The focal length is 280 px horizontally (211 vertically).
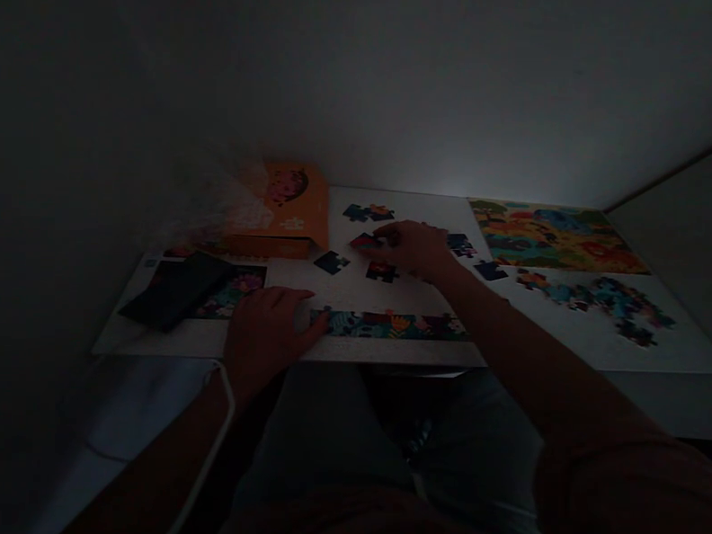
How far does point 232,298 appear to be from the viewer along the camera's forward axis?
1.185 ft

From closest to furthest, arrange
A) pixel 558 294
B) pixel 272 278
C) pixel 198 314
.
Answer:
pixel 198 314 → pixel 272 278 → pixel 558 294

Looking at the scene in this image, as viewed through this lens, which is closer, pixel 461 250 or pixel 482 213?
pixel 461 250

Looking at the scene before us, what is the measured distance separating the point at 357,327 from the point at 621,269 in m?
0.527

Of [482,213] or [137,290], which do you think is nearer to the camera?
[137,290]

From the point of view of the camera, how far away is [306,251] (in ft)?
1.393

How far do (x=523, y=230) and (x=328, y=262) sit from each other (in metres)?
0.408

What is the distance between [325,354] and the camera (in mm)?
338

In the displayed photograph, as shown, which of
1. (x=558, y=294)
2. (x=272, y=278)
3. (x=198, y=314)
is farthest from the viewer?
(x=558, y=294)

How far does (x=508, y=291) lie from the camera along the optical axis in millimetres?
480

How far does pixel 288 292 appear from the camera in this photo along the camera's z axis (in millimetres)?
333

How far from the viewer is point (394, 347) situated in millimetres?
366

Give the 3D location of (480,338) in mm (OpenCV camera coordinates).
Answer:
(145, 113, 340)

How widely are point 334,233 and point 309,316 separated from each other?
20.2cm

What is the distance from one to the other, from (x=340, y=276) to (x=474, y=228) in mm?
302

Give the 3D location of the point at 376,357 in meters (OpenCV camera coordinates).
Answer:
(0.025, 0.156, 0.354)

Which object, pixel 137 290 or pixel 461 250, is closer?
pixel 137 290

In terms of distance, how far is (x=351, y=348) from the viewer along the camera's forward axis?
1.152 ft

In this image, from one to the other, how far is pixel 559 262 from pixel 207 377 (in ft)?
2.023

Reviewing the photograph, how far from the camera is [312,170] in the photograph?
492mm

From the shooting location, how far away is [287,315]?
1.014 feet

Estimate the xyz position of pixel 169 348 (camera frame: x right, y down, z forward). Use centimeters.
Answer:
(-22.1, 12.8, 29.8)

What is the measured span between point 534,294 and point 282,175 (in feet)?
1.582
